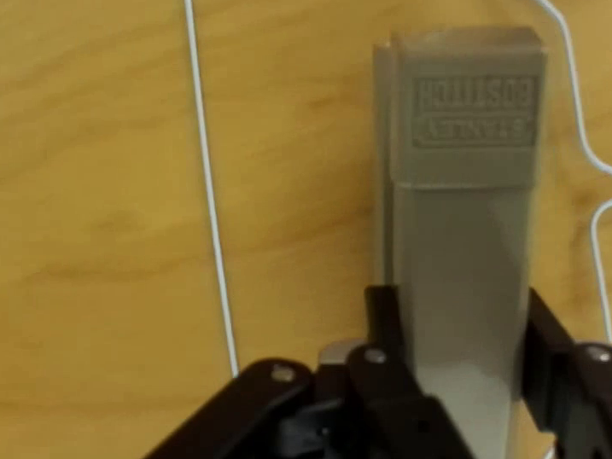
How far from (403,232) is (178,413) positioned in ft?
0.383

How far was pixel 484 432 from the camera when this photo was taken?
0.491 feet

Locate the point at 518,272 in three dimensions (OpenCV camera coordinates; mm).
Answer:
(49, 10, 140)

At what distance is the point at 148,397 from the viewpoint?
0.217m

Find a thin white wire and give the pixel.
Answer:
(207,171)

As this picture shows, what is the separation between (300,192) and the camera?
0.211m

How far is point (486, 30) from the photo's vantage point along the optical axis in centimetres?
14.2

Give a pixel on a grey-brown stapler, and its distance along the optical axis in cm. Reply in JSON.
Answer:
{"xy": [464, 223], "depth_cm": 13.8}

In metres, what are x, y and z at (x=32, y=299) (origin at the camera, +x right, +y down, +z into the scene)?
(-0.095, 0.025, 0.225)

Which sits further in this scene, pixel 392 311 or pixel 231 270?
pixel 231 270

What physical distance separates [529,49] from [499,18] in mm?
83

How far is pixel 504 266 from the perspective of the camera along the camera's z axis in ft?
0.459

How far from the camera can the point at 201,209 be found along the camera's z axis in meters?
0.215

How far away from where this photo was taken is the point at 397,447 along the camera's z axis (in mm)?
90

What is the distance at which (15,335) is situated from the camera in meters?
0.225

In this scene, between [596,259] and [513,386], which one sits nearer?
[513,386]

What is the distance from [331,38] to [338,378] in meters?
0.125

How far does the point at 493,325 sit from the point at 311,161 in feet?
0.299

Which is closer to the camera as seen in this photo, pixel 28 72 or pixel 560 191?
pixel 560 191
